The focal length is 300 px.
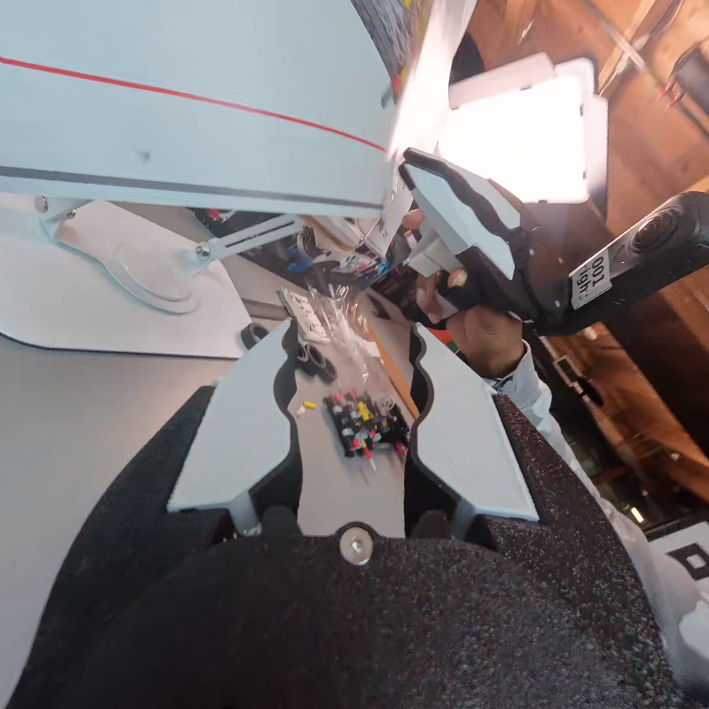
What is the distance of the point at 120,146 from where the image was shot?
0.08 metres

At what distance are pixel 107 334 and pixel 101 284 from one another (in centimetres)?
4.7

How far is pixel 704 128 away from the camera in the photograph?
1.96 metres

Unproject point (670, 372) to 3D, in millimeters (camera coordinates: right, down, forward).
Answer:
(3695, 210, 3483)

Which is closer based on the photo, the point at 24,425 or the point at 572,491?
the point at 572,491

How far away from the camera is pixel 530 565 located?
0.173 feet

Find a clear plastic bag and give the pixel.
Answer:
[337, 314]

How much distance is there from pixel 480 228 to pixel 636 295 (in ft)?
0.36

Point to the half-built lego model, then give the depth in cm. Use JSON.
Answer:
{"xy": [364, 425], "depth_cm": 39.1}

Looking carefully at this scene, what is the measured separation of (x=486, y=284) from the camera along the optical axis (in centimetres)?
19.7

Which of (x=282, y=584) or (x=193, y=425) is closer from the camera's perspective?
(x=282, y=584)

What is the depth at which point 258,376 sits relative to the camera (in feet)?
0.32

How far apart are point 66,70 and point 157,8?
1.10 inches

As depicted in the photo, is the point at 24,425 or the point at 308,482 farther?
the point at 308,482

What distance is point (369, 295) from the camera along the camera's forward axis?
3.731 feet

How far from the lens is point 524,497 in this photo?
63 millimetres

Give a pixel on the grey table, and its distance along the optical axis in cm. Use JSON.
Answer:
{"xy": [96, 403], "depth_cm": 17.4}

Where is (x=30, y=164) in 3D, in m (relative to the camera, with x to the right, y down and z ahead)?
(-0.084, -0.049, 0.077)

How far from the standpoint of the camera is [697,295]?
10.003 ft

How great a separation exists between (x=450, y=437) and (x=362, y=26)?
0.513 feet
